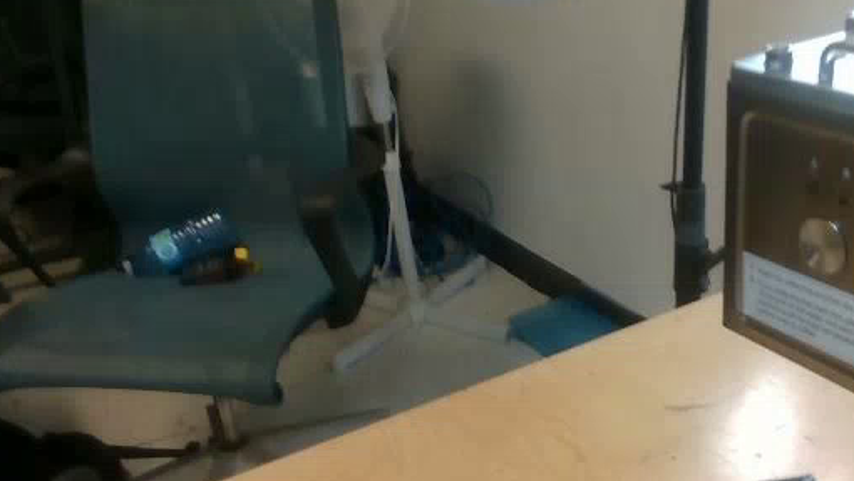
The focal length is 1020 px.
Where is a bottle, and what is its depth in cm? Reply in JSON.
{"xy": [173, 248], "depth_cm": 169.2}
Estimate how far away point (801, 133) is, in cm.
31.9
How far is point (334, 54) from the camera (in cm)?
153.1
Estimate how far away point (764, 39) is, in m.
1.548
